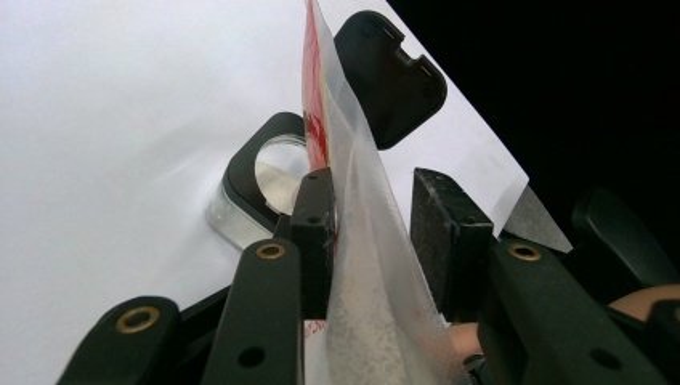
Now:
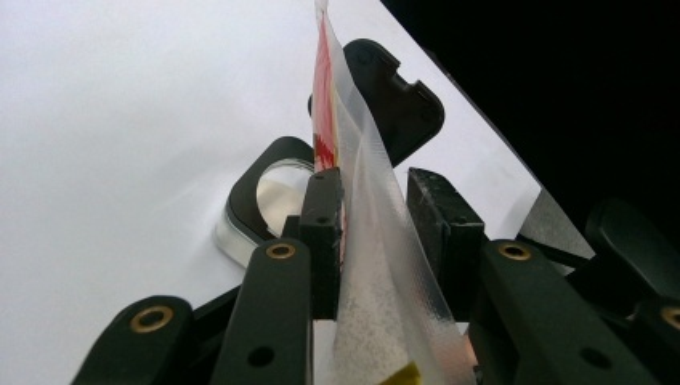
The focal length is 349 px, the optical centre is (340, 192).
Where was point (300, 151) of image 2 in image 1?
[298, 127]
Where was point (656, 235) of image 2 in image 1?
[638, 223]
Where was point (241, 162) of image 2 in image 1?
[235, 142]
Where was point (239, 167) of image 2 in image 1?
[233, 147]
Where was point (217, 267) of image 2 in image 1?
[210, 246]
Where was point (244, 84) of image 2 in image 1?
[238, 63]
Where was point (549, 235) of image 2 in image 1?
[530, 230]
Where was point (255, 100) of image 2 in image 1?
[250, 80]
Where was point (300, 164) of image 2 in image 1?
[298, 141]
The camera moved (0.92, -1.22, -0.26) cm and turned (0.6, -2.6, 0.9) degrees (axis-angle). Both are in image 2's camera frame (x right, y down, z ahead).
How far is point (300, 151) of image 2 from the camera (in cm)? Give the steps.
In image 1: (298, 127)
Lens distortion: small
Without the rotation = (298, 127) rotated by (-0.6, 2.6, -0.9) degrees = (313, 132)
Disparity in y = 132 - 151 = -19 px
Pixels from centre = 132 - 192 = -60 px
Depth = (focal length · move down - pixels from centre · move ahead) / disparity = (349 · (-1.22) - (-60) · (-0.26)) / (-19) = (-425.78 - 15.6) / (-19) = -441.38 / (-19) = 23.2 cm
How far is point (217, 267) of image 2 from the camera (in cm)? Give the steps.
In image 1: (210, 246)
Lens distortion: small
Without the rotation = (210, 246) rotated by (-0.6, 2.6, -0.9) degrees = (228, 251)
Disparity in y = 251 - 267 = -16 px
Pixels from centre = 251 - 192 = 59 px
Depth = (focal length · move down - pixels from centre · move ahead) / disparity = (349 · (-1.22) - 59 · (-0.26)) / (-16) = (-425.78 - (-15.34)) / (-16) = -410.44 / (-16) = 25.7 cm
